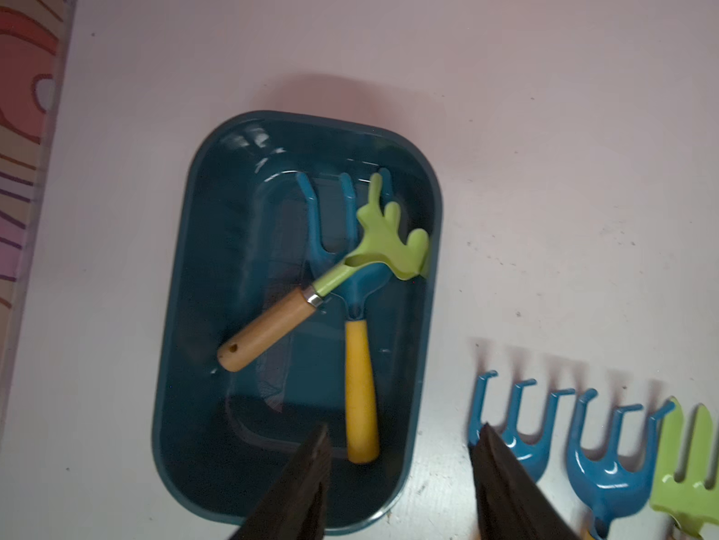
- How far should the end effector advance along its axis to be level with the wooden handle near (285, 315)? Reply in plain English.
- The fingertips would draw even with the wooden handle near (285, 315) after a forward move of 13.3 centimeters.
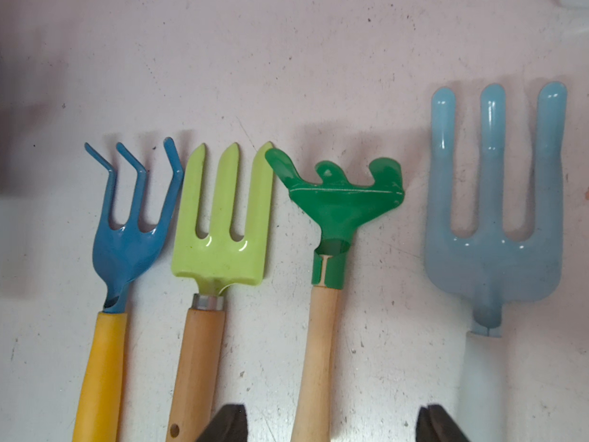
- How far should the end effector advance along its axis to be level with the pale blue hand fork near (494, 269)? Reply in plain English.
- The fingertips would draw even with the pale blue hand fork near (494, 269) after a forward move of 7.8 centimeters.
